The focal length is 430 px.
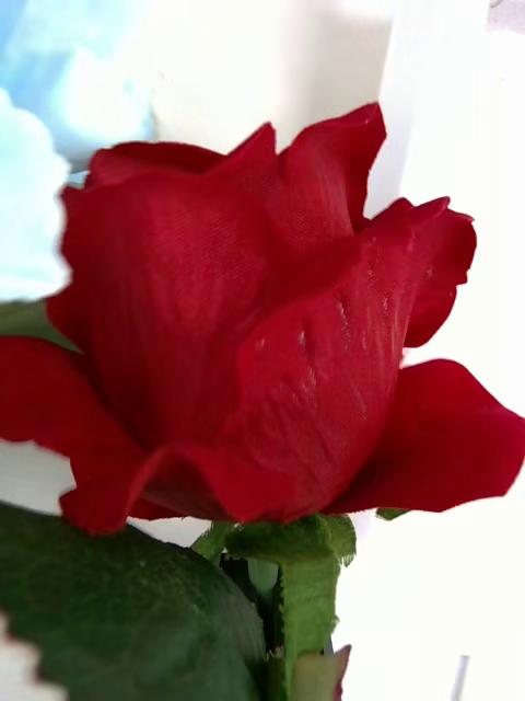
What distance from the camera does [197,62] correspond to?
127mm

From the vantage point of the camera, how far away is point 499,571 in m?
0.145

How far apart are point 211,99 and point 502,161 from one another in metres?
0.094

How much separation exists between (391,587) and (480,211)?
0.417ft

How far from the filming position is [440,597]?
146 millimetres

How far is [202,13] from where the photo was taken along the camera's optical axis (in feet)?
0.412

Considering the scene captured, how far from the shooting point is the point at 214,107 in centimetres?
12.8

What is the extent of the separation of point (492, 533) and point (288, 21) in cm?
17.7

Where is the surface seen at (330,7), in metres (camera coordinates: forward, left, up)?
(0.130, -0.023, 0.105)

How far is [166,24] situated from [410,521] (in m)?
0.172

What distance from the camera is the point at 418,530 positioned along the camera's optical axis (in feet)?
0.468

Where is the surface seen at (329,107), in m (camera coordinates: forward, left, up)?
(0.132, -0.023, 0.076)

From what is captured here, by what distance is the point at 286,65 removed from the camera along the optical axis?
130 mm

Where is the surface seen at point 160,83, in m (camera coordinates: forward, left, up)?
(0.126, 0.029, 0.079)

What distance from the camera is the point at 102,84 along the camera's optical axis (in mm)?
124

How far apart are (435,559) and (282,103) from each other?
0.511 ft

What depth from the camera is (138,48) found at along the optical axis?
12.4 centimetres

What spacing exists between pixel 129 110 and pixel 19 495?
12.1 cm
